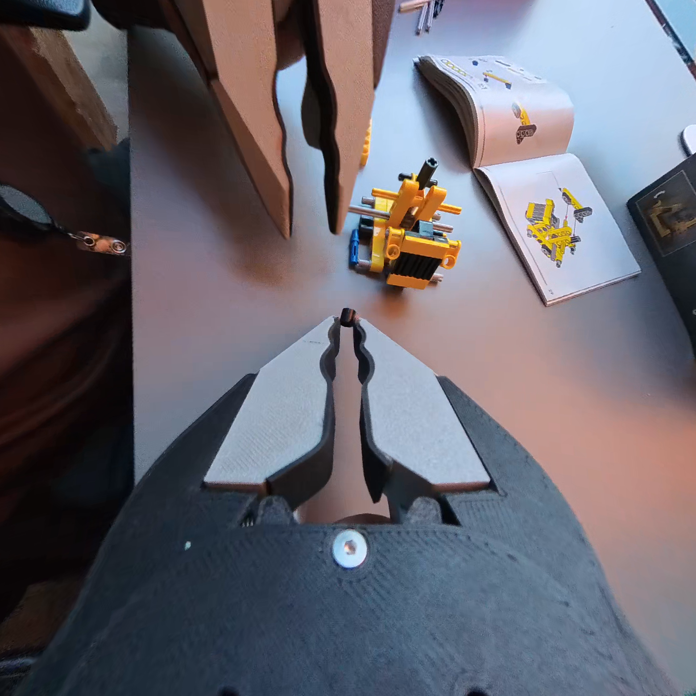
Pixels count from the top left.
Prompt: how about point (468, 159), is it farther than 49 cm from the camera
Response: no

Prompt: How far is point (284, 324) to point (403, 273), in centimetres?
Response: About 7.4 cm, straight-line.

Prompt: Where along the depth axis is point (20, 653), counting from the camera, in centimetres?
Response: Close to 15.7 cm.

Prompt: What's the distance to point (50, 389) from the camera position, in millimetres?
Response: The depth is 189 mm.

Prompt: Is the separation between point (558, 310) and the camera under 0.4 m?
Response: yes

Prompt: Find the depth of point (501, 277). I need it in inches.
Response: 8.1 in, roughly.

